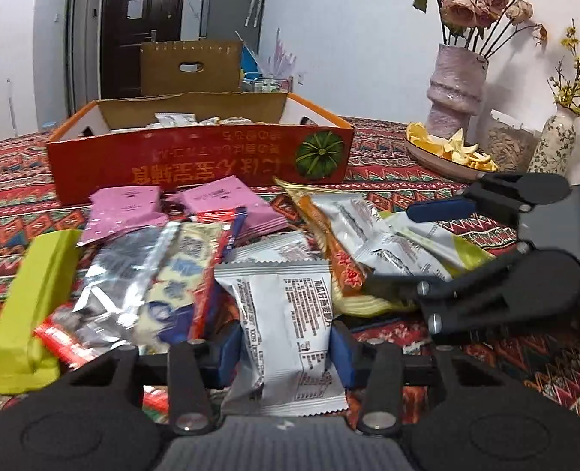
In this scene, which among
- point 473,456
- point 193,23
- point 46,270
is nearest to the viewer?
point 473,456

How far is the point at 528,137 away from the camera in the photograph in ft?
1.523

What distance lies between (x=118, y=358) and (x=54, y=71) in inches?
131.73

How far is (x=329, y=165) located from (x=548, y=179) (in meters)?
0.231

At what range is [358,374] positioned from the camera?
93 mm

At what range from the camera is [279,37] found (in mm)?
2073

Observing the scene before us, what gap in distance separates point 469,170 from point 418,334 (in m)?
0.343

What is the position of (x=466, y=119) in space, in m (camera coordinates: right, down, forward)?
(0.402, -0.268, 0.618)

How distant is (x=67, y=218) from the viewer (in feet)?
0.823

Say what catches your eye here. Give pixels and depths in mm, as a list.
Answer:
- orange cardboard box (199, 164): 299 mm
- patterned tablecloth (439, 179): 444 mm
- white snack packet (286, 328): 137 mm

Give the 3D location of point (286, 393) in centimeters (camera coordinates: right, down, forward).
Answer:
(-0.2, 6.8, 12.7)

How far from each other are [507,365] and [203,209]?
0.835 feet

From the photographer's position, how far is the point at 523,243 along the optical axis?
0.145m

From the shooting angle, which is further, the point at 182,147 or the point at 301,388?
the point at 182,147

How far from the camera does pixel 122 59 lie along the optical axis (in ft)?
11.570

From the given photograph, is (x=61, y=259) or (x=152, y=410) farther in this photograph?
(x=61, y=259)

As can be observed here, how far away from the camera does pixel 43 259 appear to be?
0.169 meters

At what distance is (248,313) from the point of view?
5.41 inches
